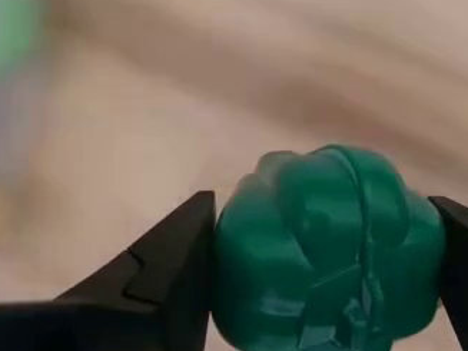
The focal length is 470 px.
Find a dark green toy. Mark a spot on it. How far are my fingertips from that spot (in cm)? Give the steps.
Where the fingertips would meet: pixel (323, 218), depth ≈ 10.9 cm
Dark green toy: pixel (332, 238), depth ≈ 7.8 cm
Forward = object depth - fingertip depth = 7.8 - 10.9 = -3.1 cm
Right of the fingertips ≈ -0.1 cm
Down from the fingertips ≈ -0.2 cm
Total distance = √(forward² + right² + down²) = √((-3.1)² + (-0.1)² + (-0.2)²) = 3.1 cm
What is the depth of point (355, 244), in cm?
7.9
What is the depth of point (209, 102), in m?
0.201
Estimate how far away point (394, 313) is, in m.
0.082
